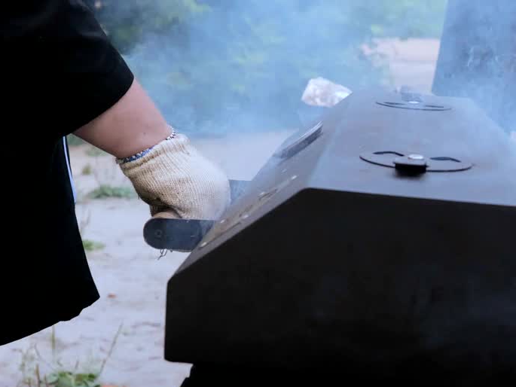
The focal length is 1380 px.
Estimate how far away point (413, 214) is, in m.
1.106
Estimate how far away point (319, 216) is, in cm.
111.1
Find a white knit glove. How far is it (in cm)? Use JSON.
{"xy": [179, 181], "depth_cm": 133.2}
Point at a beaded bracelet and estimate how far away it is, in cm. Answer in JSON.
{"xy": [145, 150], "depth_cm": 130.8}
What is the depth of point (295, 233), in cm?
111.5
